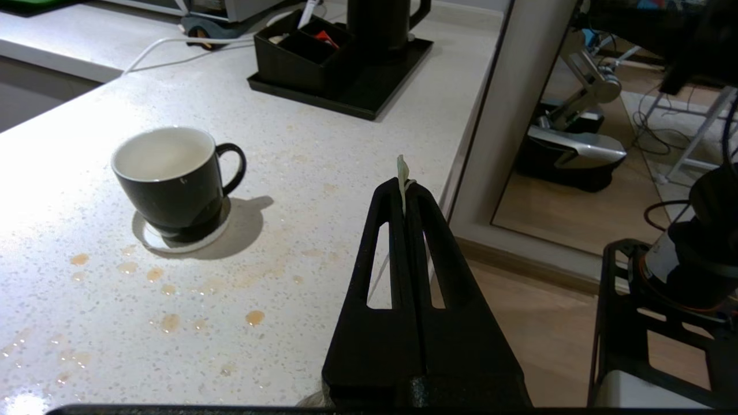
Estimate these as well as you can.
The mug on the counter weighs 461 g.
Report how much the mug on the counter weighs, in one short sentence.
The mug weighs 461 g.
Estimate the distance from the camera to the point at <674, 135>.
228.6 centimetres
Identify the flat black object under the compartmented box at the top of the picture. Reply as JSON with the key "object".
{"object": "tray"}
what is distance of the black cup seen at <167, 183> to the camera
32.9 centimetres
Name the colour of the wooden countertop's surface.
White, but it's speckled and doesn't look wooden.
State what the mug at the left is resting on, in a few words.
A round white coaster.
